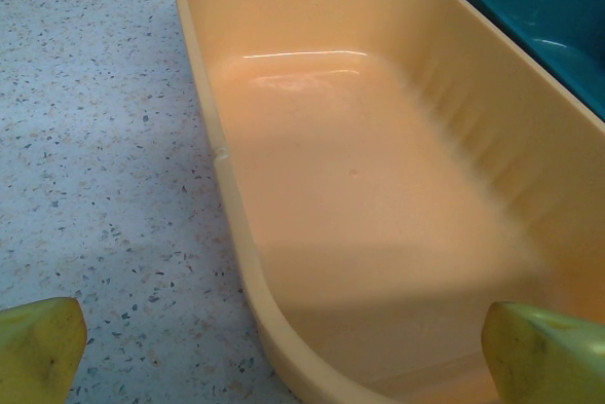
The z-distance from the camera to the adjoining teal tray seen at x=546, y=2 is 312 millimeters.
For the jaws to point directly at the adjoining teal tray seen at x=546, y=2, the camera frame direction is up.
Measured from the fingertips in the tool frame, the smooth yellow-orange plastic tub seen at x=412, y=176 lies 71 millimeters to the right, 26 millimeters down and 129 millimeters forward.
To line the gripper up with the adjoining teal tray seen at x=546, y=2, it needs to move 207 millimeters to the right.
